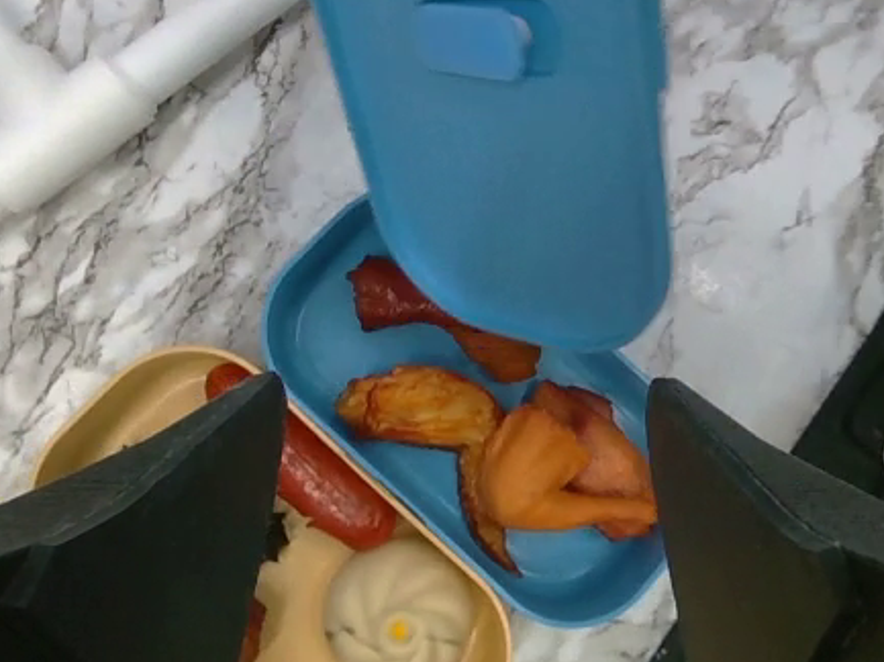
Q1. Would pulling the red sausage toward the blue lid mean dragging it to the right in the image?
A1. Yes

Q2. Suppose the robot picks up the red sausage, then the blue lid. Which way does its hand move between the picks, left or right?
A2. Right

Q3. Going by the picture, should the beige tray at column 117, row 415 be shifted right or left to make it more off-centre?
A3. Left

Q4. Trimming the picture strip by strip from its top, does the red sausage survive longer than the beige bun?
A4. No

Q5. Should the photographer's focus distance for the beige bun be set farther or nearer compared with that for the blue lid?
A5. Farther

Q6. Suppose one were moved onto the camera's line of sight to the other, both keeping their distances. Which of the red sausage or the blue lid would be blocked?
A6. The red sausage

